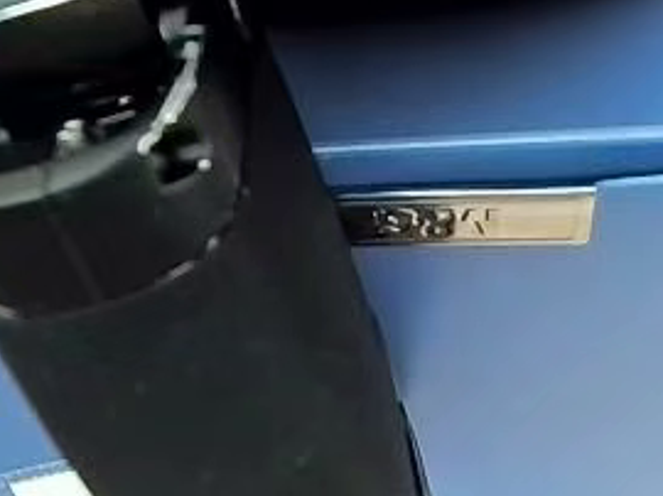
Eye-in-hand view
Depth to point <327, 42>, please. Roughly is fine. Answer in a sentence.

Measured from the camera, point <327, 42> is 9cm away.

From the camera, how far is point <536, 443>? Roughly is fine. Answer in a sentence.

Looking through the camera, point <536, 443> is about 11cm away.

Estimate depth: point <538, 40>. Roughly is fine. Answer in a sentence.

The distance between the camera and point <538, 40> comes out to 9cm.

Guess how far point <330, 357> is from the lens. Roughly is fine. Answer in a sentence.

By my estimate, point <330, 357> is 7cm from the camera.

